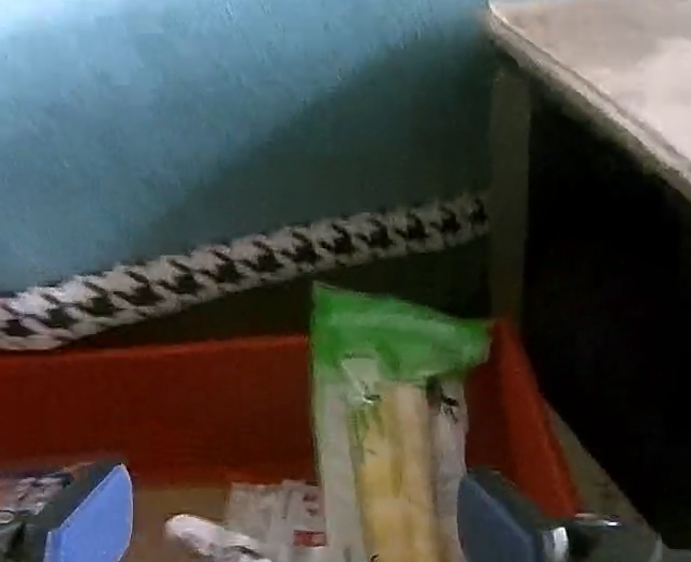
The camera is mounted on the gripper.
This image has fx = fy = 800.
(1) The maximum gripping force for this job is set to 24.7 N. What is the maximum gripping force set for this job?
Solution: The maximum gripping force is set to 24.7 N.
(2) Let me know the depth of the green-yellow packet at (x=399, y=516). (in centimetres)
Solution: About 27 cm from the camera.
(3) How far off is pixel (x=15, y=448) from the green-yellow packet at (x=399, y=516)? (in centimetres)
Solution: The distance is about 17 cm.
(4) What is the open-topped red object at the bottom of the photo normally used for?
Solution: Storing or holding items
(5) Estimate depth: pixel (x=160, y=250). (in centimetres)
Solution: 32 cm.
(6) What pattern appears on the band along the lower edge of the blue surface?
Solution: The band bears a black and white houndstooth-style pattern.
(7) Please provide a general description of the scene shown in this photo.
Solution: Two gripper fingers reach towards an open red container that holds several items, including an upright plastic packet with a green top and pale yellow contents. Behind the container is a blue surface with a patterned band along its lower edge. A pale-topped piece of furniture stands to the right, with a dark space beneath it.
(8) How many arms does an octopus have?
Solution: An octopus has eight arms.
